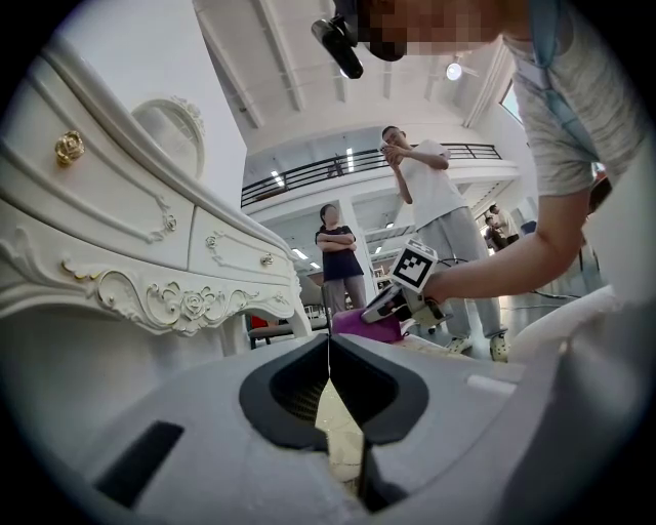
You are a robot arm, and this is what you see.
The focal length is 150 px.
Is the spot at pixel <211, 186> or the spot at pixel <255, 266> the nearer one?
Looks like the spot at pixel <255, 266>.
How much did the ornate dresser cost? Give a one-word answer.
Unknown
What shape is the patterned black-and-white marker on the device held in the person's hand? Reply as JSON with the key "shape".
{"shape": "square"}
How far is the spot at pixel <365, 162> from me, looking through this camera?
I'd estimate 319 centimetres.
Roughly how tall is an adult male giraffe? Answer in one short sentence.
An adult male giraffe is roughly 5 to 5.5 metres tall.
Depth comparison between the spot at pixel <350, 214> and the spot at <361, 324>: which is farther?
Probably the spot at pixel <350, 214>.
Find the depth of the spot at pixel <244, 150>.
116 centimetres or so.
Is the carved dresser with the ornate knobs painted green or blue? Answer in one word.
White
